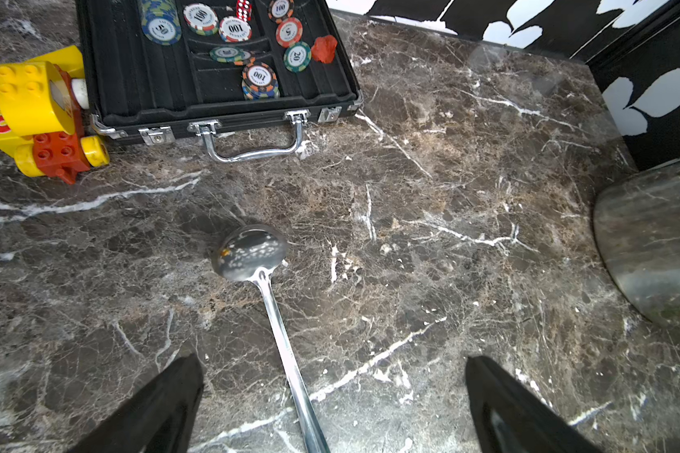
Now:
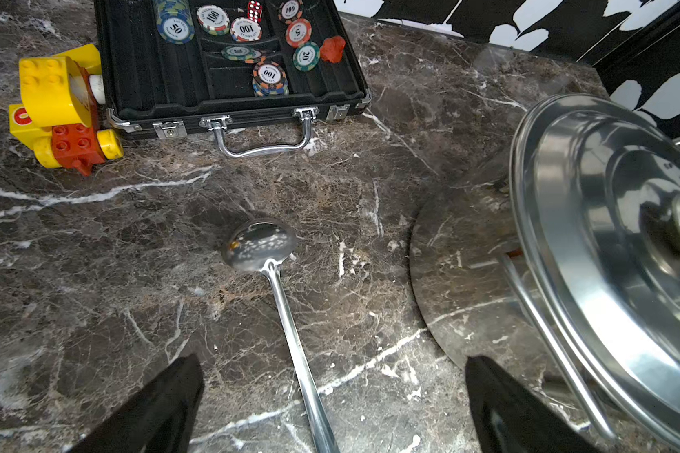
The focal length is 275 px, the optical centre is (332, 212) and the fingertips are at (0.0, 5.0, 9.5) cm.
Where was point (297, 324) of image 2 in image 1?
[289, 331]
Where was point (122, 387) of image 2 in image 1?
[111, 400]
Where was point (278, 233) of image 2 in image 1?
[269, 240]
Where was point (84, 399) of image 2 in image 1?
[72, 413]
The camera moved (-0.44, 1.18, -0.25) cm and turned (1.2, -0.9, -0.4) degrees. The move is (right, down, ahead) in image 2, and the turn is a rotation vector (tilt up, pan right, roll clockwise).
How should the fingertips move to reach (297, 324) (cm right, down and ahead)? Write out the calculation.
In image 1: (289, 331)
Lens distortion: small
With the camera's turn undone = (289, 331) rotated by (-1.2, 0.9, 0.4) degrees = (292, 337)
Parallax in y = 337 - 324 = 13 px
Pixels from centre = 337 - 212 = 125 px
Depth = (focal length * move down - pixels from centre * move ahead) / parallax = (275 * 1.18 - 125 * (-0.25)) / 13 = (324.5 - (-31.25)) / 13 = 355.75 / 13 = 27.4 cm
Right of the camera ≈ -3.5 cm
Down from the camera ≈ 10.4 cm
From the fingertips = (right, down, depth) - fingertips = (-3.5, 10.4, 27.4) - (0.0, 5.0, 9.5) = (-3.5, 5.4, 17.9) cm
Would closing now pinch that exact spot? no
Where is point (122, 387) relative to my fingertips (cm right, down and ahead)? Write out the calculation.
In image 1: (111, 400)
Lens distortion: small, but non-square pixels can throw off triangulation
Estimated depth ≈ 22.7 cm
Right of the camera ≈ -17.4 cm
Down from the camera ≈ 13.6 cm
From the fingertips = (right, down, depth) - fingertips = (-17.4, 13.6, 22.7) - (0.0, 5.0, 9.5) = (-17.4, 8.6, 13.2) cm
Would closing now pinch that exact spot? no
